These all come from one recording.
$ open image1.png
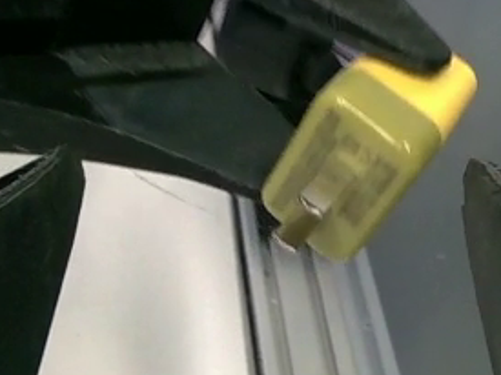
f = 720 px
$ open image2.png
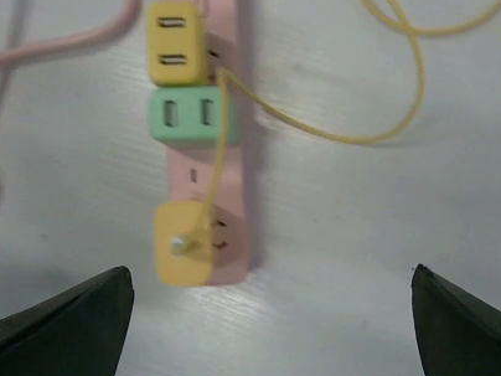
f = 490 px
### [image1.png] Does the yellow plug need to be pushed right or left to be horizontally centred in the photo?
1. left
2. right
1.

